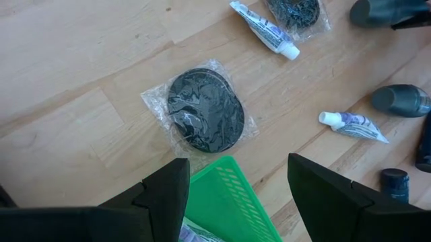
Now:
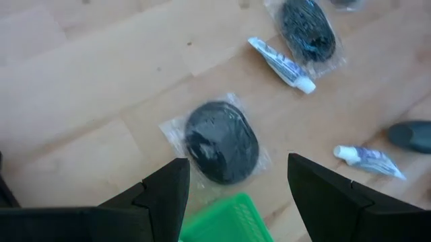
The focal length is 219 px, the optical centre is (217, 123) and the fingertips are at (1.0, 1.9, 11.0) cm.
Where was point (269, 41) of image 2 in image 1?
[251, 6]
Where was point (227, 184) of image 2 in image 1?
[213, 152]
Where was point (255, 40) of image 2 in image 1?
[237, 4]
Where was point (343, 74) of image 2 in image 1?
[327, 40]
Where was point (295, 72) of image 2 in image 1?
[279, 37]
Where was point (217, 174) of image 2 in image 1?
[202, 142]
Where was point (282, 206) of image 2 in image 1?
[270, 172]
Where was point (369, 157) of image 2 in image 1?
[353, 122]
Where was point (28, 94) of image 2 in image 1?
out of view
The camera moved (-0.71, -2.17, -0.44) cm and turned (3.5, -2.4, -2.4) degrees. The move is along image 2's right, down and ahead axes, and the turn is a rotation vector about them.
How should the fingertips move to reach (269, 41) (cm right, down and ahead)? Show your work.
Same point in image 1: (251, 6)
Lens distortion: small, but the shift is too small to rely on once the turn is undone
Depth by eye ~ 28.0 cm
Right of the camera = (x - centre x) * depth / focal length = (269 - 217) * 28.0 / 219 = 6.6 cm
Down from the camera = (y - centre y) * depth / focal length = (41 - 123) * 28.0 / 219 = -10.5 cm
From the fingertips = (right, down, depth) - fingertips = (6.6, -10.5, 28.0) - (1.0, 1.9, 11.0) = (5.6, -12.4, 17.0) cm
Between the fingers? no
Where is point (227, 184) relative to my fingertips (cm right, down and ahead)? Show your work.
Same point in image 1: (213, 152)
Lens distortion: small
Corrected for the turn = (213, 152) rotated by (-3.5, 2.4, 2.4) degrees = (221, 166)
Disparity in y = 166 - 184 = -18 px
Pixels from centre = 166 - 123 = 43 px
Depth = (focal length * move down - pixels from centre * move ahead) / disparity = (219 * (-2.17) - 43 * (-0.44)) / (-18) = (-475.23 - (-18.92)) / (-18) = -456.31 / (-18) = 25.4 cm
Right of the camera = (x - centre x) * depth / focal length = (227 - 217) * 25.4 / 219 = 1.2 cm
Down from the camera = (y - centre y) * depth / focal length = (184 - 123) * 25.4 / 219 = 7.1 cm
From the fingertips = (right, down, depth) - fingertips = (1.2, 7.1, 25.4) - (1.0, 1.9, 11.0) = (0.2, 5.2, 14.4) cm
Between the fingers? no
